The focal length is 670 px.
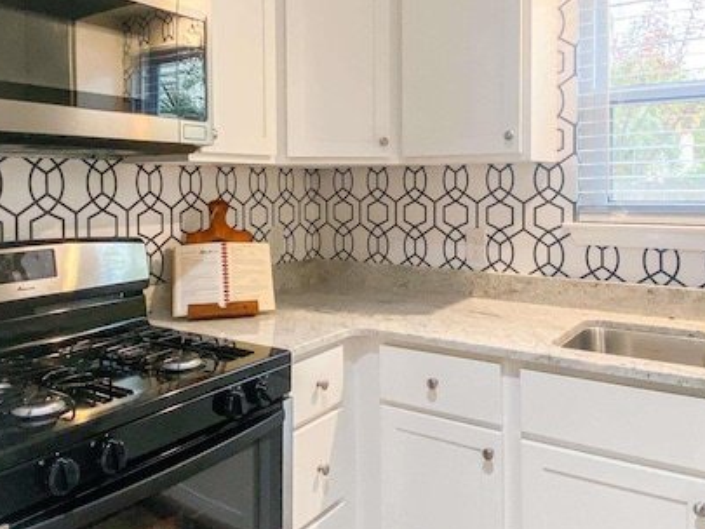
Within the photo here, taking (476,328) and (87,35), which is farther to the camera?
(476,328)

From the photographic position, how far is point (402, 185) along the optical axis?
2.61 m

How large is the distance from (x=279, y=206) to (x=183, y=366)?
4.14 ft

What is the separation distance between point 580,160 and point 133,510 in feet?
5.64

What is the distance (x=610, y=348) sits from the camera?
2043mm

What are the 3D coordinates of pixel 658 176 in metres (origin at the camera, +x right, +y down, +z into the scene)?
(0.96, -0.28, 2.13)

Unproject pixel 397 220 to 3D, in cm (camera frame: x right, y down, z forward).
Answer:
(18, -17, 264)

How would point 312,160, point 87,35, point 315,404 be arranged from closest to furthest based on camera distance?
point 87,35 → point 315,404 → point 312,160

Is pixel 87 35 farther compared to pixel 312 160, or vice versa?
pixel 312 160

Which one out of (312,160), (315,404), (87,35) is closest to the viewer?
(87,35)

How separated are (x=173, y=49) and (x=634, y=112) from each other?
1.43 metres

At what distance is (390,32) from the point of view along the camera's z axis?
225 centimetres

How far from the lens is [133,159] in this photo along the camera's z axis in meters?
2.00

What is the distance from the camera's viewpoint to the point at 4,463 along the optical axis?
105cm

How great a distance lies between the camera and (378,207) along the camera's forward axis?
105 inches

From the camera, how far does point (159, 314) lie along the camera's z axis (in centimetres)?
214

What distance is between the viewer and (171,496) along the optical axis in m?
1.35

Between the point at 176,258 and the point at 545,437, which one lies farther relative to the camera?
the point at 176,258

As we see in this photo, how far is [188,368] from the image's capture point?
148 centimetres

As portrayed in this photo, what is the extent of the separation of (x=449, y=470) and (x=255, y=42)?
1.39m

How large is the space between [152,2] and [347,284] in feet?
4.70

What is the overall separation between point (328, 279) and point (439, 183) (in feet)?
2.04

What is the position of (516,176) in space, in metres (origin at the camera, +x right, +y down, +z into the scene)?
(0.57, -0.31, 2.35)
